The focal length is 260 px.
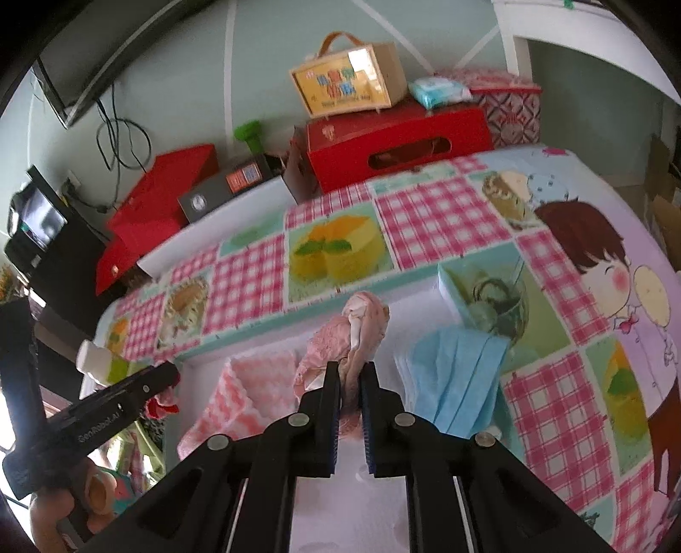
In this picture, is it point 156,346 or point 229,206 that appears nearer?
point 156,346

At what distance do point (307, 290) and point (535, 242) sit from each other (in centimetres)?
24.0

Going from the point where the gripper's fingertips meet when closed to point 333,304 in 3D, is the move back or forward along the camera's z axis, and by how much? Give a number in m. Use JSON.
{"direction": "forward", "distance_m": 0.090}

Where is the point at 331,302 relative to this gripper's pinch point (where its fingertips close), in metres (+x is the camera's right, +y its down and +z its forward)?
(-0.013, -0.035, 0.088)

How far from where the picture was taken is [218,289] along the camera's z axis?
32.5cm

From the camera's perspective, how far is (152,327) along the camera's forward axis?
13.75 inches

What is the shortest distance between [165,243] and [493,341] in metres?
0.56

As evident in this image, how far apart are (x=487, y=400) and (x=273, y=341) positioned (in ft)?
0.62

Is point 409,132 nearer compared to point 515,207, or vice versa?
point 515,207

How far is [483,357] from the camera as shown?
0.13m

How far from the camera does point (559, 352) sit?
148 millimetres

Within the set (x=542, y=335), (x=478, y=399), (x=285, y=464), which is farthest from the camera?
(x=542, y=335)

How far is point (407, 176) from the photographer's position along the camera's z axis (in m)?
0.32

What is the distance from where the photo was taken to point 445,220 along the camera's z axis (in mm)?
257

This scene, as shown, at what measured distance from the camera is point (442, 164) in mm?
314

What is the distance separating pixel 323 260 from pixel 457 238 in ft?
0.47

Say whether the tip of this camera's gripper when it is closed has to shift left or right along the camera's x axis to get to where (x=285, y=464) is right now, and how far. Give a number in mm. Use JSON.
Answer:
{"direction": "left", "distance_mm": 17}

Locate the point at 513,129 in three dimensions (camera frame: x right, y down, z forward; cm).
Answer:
(36.2, -36.8, 38.7)

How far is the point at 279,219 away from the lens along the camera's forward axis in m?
0.36

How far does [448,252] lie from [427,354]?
0.394 feet

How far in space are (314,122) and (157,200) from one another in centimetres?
38.3

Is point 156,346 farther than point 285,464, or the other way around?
point 156,346

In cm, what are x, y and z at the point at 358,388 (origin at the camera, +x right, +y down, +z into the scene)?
(0.6, 3.9, 11.0)

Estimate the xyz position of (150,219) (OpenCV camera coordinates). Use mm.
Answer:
(-380, -158, 390)

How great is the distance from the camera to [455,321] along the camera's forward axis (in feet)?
0.64

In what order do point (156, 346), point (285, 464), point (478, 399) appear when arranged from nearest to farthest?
point (285, 464) < point (478, 399) < point (156, 346)

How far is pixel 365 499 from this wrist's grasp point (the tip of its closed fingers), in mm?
104
